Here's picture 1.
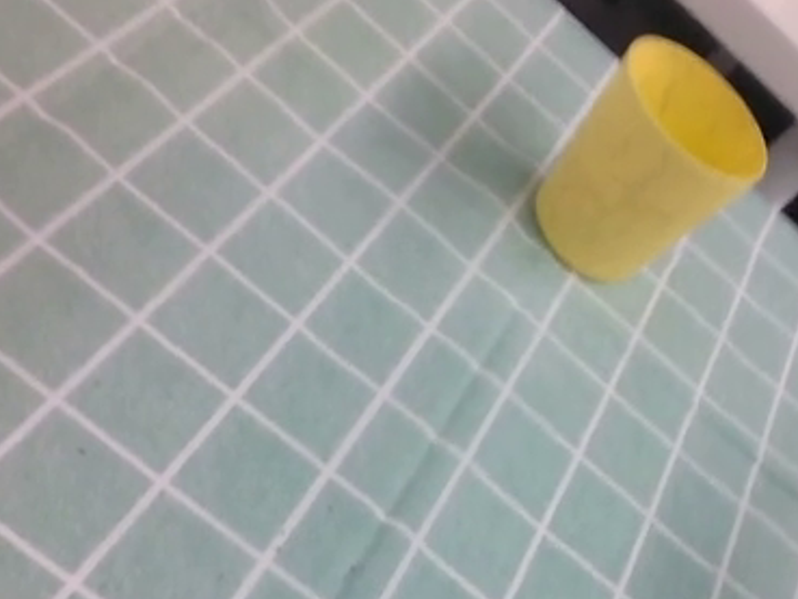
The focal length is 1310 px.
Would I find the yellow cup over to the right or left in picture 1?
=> right
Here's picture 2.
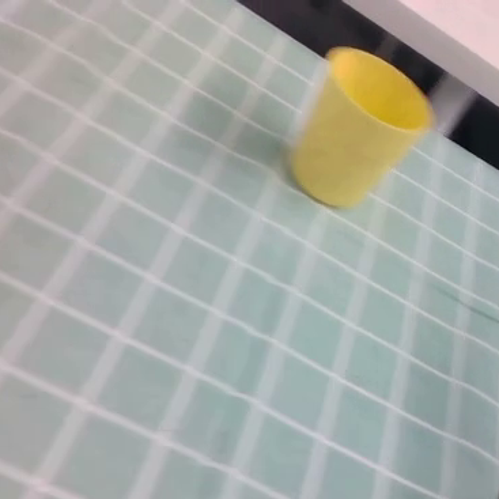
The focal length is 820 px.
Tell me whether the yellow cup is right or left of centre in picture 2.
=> right
